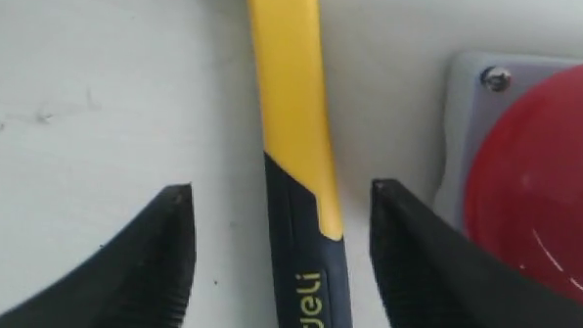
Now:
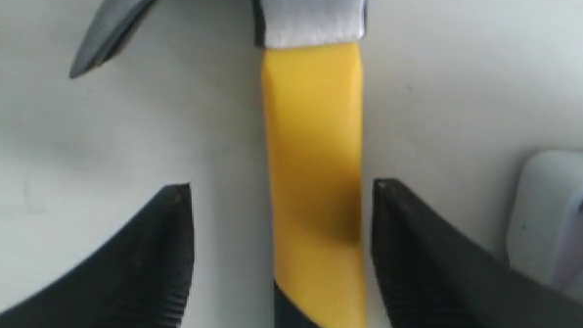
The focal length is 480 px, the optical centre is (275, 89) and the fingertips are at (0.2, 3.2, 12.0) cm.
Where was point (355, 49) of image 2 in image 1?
out of view
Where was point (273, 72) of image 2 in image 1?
out of view
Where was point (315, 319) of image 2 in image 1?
[294, 177]
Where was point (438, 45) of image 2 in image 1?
out of view
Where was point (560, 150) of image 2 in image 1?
[472, 51]
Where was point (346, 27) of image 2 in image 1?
out of view
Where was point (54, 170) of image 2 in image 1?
[106, 77]
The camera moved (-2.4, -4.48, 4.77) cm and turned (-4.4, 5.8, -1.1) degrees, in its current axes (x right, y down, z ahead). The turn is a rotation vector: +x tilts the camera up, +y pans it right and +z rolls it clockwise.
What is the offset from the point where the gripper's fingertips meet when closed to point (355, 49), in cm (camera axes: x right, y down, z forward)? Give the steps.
Same point in image 1: out of view, so can't triangulate
Depth ≈ 10.8 cm
Right of the camera = (x - centre x) · depth / focal length = (355 - 275) · 10.8 / 480 = 1.8 cm
Down from the camera = (y - centre y) · depth / focal length = (49 - 89) · 10.8 / 480 = -0.9 cm
From the fingertips = (right, down, depth) - fingertips = (1.8, -0.9, 10.8) - (0.2, 3.2, 12.0) = (1.6, -4.1, -1.2) cm
Between the fingers? no
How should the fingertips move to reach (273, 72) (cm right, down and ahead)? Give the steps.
Same point in image 1: out of view, so can't triangulate
Depth ≈ 10.9 cm
Right of the camera = (x - centre x) · depth / focal length = (273 - 275) · 10.9 / 480 = 0.0 cm
Down from the camera = (y - centre y) · depth / focal length = (72 - 89) · 10.9 / 480 = -0.4 cm
From the fingertips = (right, down, depth) - fingertips = (0.0, -0.4, 10.9) - (0.2, 3.2, 12.0) = (-0.2, -3.6, -1.1) cm
Between the fingers? no
